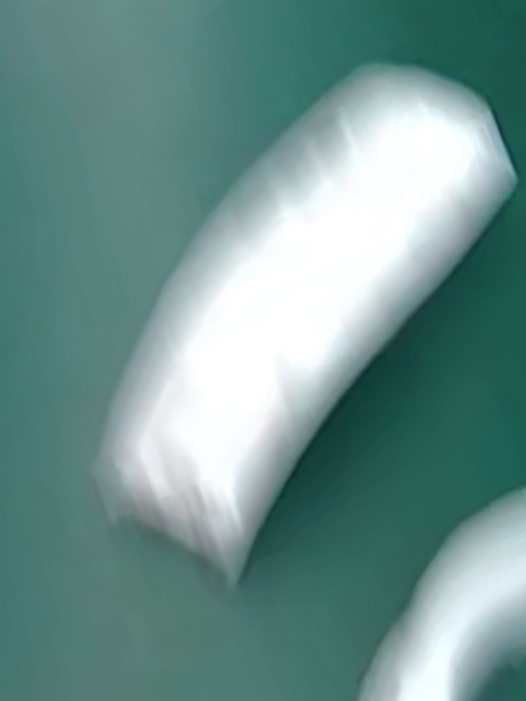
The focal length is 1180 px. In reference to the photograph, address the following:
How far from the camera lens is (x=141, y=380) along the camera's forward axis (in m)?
0.330

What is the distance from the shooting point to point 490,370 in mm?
825

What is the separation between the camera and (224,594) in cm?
79.3

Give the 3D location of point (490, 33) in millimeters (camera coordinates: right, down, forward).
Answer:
(144, -200, 744)

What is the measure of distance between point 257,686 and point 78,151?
40.7cm

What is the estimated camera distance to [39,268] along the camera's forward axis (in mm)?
917

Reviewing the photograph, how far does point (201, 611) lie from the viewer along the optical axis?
2.595ft

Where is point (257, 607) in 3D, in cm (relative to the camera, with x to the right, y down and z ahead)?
(-0.4, 17.6, 80.2)

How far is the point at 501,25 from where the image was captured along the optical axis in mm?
742

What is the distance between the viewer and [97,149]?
2.843 feet

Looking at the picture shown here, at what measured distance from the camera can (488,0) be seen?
732 millimetres

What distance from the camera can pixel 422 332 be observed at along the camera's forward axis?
0.826m

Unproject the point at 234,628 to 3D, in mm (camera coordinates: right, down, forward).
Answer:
(-20, 188, 793)
